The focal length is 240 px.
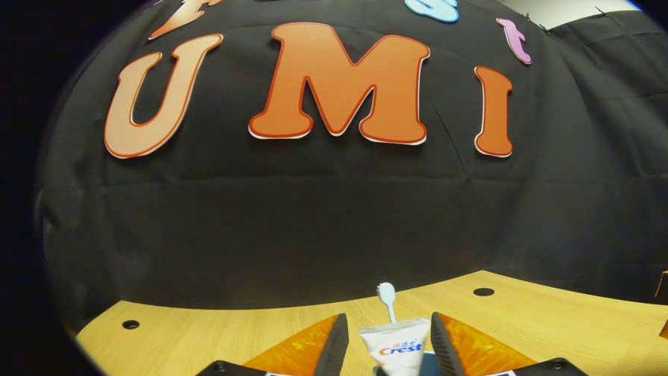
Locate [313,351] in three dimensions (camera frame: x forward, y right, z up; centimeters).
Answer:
(8.8, -1.5, -8.7)

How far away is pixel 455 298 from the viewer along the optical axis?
0.470 m

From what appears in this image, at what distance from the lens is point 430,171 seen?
1.703 feet

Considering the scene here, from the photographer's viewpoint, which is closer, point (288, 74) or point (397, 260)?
point (288, 74)

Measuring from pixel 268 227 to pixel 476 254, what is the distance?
572mm

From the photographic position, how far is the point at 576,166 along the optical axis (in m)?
0.525

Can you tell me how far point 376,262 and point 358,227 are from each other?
4.35 inches

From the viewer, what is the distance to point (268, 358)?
8.0 cm

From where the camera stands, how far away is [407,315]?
0.413 m

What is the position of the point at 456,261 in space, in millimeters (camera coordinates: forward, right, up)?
(560, 336, -231)

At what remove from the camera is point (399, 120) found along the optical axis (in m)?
0.488

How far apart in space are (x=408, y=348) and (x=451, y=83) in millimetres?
643

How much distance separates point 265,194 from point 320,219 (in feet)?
0.422

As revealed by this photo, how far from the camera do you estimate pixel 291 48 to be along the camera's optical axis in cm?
43.0

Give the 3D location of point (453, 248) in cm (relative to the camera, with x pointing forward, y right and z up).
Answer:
(55.4, 31.8, -18.2)

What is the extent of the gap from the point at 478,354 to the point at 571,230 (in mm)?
937

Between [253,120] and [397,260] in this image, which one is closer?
[253,120]

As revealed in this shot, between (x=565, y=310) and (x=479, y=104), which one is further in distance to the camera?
(x=479, y=104)

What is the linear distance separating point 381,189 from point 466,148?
26.7cm

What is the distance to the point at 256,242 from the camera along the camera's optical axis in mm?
461

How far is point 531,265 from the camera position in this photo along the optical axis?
58.7 centimetres
